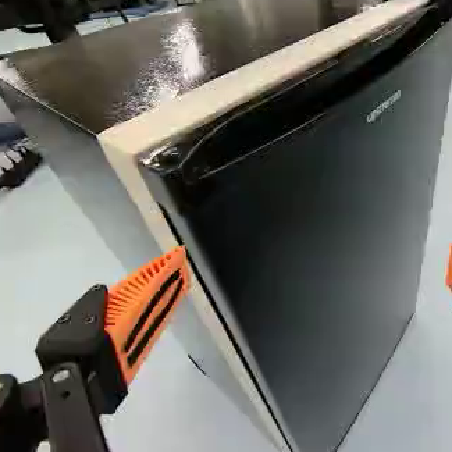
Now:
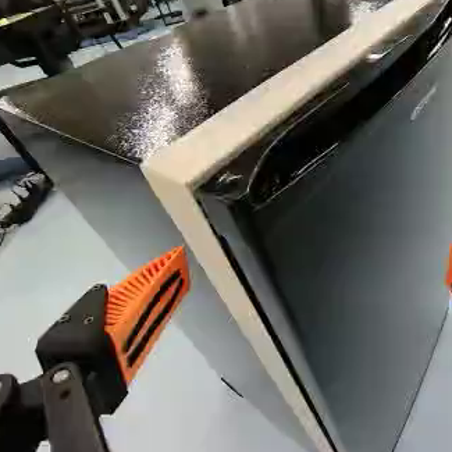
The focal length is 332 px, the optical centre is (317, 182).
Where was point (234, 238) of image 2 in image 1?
[171, 210]
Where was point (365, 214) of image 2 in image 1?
[312, 204]
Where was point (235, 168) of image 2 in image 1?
[177, 146]
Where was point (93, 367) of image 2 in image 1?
on the gripper
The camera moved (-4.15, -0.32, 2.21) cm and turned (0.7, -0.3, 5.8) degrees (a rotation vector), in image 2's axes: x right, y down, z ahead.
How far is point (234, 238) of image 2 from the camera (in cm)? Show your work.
Match in image 1: (171, 210)
Lens distortion: small
Without the rotation = (171, 210) rotated by (-0.7, 0.3, -5.8) degrees = (177, 229)
Parallax in x = 177 - 234 = -57 px
Pixels from centre = 177 - 317 = -140 px
Depth = (focal length × move right - pixels from centre × move ahead) / parallax = (332 × (-4.15) - (-140) × 2.21) / (-57) = (-1377.8 - (-309.4)) / (-57) = -1068.4 / (-57) = 18.7 cm
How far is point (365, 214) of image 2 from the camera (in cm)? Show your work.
Match in image 1: (312, 204)
Lens distortion: small
Without the rotation = (312, 204) rotated by (-0.7, 0.3, -5.8) degrees = (316, 208)
Parallax in x = 316 - 365 = -49 px
Pixels from centre = 316 - 317 = -1 px
Depth = (focal length × move right - pixels from centre × move ahead) / parallax = (332 × (-4.15) - (-1) × 2.21) / (-49) = (-1377.8 - (-2.21)) / (-49) = -1375.59 / (-49) = 28.1 cm
